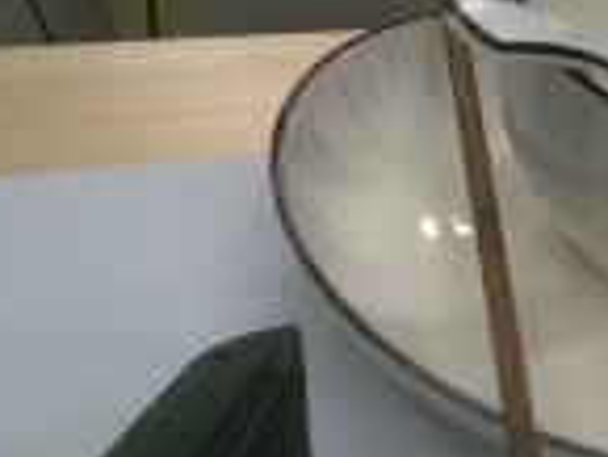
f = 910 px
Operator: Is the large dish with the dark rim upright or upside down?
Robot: It is upright, with its inside facing up.
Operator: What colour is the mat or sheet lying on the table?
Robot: It is a pale bluish grey.
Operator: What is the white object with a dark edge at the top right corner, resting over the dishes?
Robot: It looks like a white ceramic spoon with a dark edge.
Operator: How much is the distance from the spoon @ (534, 31) to the plate @ (413, 207)? No need to be exact.
Robot: ~9 centimeters.
Operator: Tell me the distance from the viewpoint to the surface at (64, 60). No need to be exact.
Robot: ~34 centimeters.
